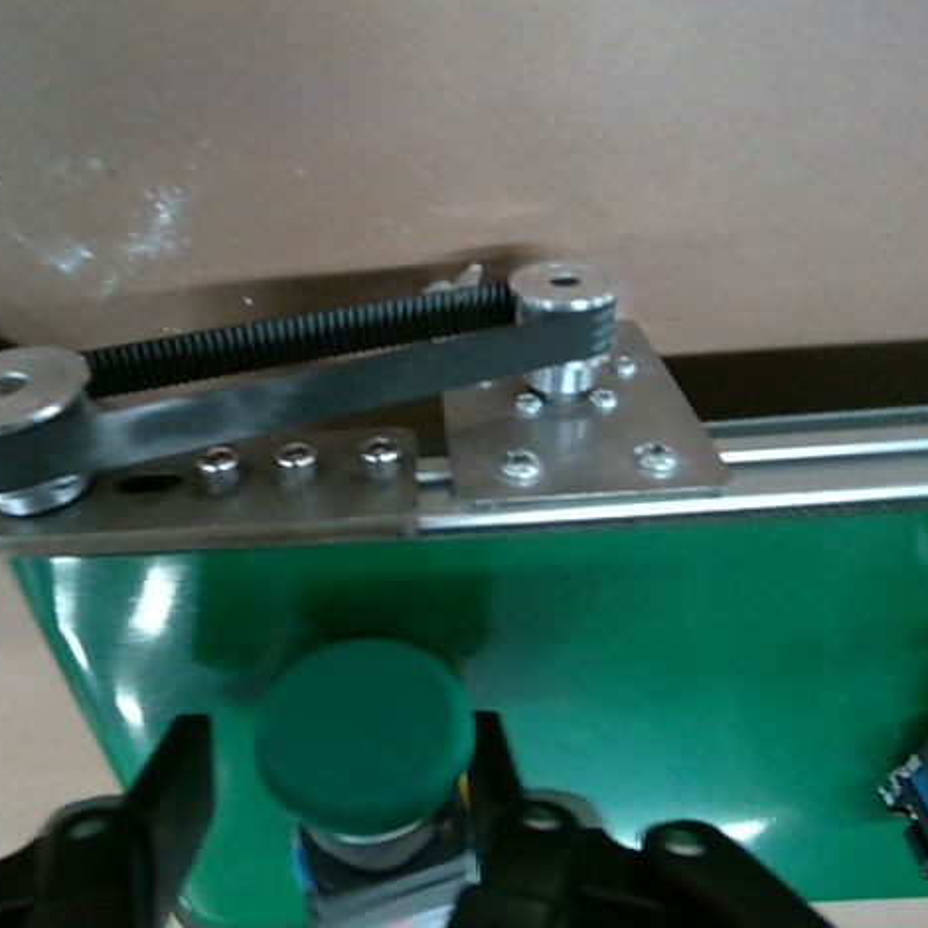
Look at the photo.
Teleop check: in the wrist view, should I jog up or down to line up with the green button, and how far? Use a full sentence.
For the arm to point straight at the green button, its up/down shift in the gripper's own frame is 19 millimetres up.
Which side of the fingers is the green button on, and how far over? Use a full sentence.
Laterally, the green button lies away from the gripper tips by 6 millimetres right.
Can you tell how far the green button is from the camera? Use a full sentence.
The green button lies at roughly 134 millimetres from the camera.
